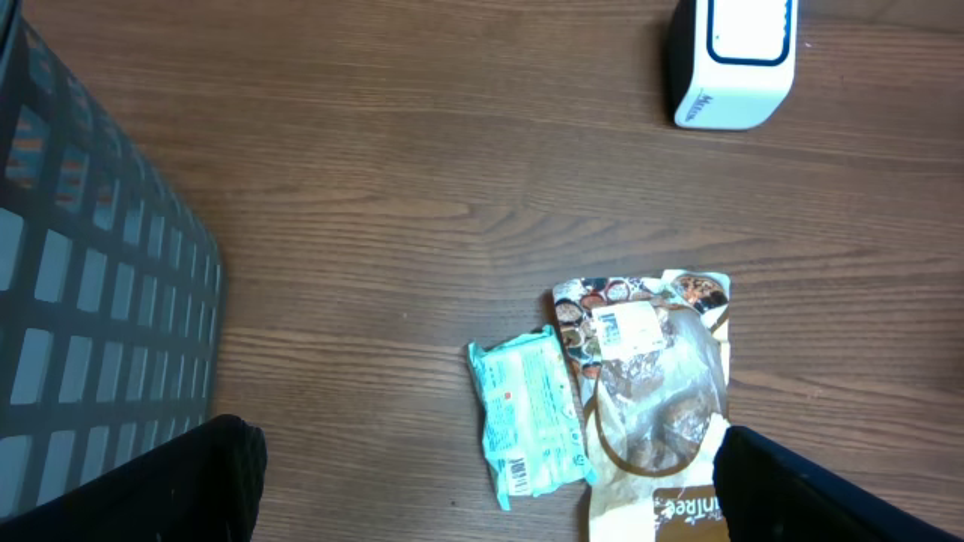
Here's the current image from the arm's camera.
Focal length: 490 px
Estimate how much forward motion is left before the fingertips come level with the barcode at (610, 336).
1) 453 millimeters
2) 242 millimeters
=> 2) 242 millimeters
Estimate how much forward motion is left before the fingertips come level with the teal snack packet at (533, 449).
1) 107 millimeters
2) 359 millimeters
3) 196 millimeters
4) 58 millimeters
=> 3) 196 millimeters
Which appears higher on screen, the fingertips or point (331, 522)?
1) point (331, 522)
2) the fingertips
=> 2) the fingertips
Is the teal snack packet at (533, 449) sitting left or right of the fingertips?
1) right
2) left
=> 1) right
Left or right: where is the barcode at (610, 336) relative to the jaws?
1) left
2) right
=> 2) right
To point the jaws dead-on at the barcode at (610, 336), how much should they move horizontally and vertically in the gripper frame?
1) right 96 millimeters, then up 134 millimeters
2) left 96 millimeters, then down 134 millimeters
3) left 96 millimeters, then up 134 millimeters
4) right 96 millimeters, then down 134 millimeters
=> 4) right 96 millimeters, then down 134 millimeters
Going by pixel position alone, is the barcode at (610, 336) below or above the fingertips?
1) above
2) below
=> 1) above
